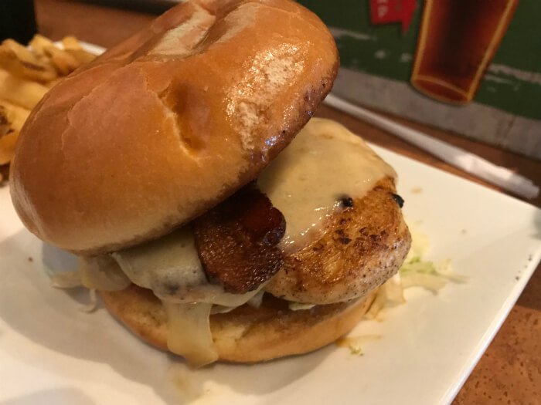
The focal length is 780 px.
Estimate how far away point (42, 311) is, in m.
0.333
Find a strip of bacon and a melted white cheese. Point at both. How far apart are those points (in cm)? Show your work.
Strip of bacon: pixel (240, 241), depth ≈ 28.0 cm
Melted white cheese: pixel (304, 216), depth ≈ 29.8 cm
Offset across the image ≈ 2.5 cm
Depth offset = 29.8 - 28.0 = 1.8 cm
Total distance = √(offset across the image² + depth offset²) = √(2.5² + 1.8²) = 3.1 cm
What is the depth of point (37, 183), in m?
0.275
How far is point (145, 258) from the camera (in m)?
0.286
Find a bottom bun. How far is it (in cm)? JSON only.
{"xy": [243, 324], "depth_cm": 30.5}
